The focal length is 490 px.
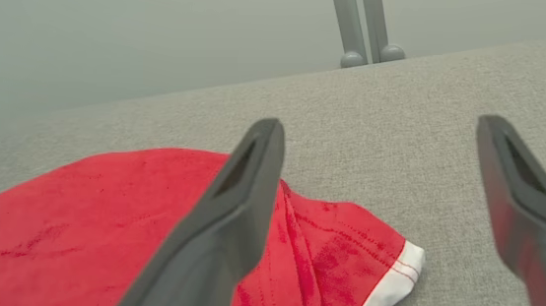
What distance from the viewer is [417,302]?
0.248 m

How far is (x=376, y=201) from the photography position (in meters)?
0.308

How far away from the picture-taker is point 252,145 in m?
0.102

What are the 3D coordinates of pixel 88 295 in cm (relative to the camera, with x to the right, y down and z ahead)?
(-8.2, 6.5, 25.1)

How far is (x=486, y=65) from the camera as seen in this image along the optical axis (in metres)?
0.416

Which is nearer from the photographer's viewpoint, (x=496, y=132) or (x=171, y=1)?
(x=496, y=132)

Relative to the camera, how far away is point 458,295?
244 mm

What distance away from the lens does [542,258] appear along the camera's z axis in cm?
7.1

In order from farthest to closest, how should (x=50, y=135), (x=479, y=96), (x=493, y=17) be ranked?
(x=493, y=17)
(x=50, y=135)
(x=479, y=96)

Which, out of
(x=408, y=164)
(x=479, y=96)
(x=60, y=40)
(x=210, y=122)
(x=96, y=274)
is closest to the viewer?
(x=96, y=274)

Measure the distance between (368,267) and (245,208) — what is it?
0.570 feet

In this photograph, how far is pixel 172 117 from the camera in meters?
0.478

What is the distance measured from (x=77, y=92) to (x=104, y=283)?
2.431 feet

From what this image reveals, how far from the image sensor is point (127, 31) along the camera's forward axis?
837mm

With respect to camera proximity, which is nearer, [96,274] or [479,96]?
[96,274]

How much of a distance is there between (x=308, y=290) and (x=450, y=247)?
0.276ft

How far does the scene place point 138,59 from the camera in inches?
34.14

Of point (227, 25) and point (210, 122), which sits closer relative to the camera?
point (210, 122)

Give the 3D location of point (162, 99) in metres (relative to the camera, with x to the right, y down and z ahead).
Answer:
(-0.111, -0.056, 0.529)

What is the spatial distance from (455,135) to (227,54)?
562 millimetres

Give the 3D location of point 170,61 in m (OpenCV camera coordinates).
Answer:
(-0.171, -0.157, 0.860)

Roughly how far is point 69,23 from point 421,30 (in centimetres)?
57.7

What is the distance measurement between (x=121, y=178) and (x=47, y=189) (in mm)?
38
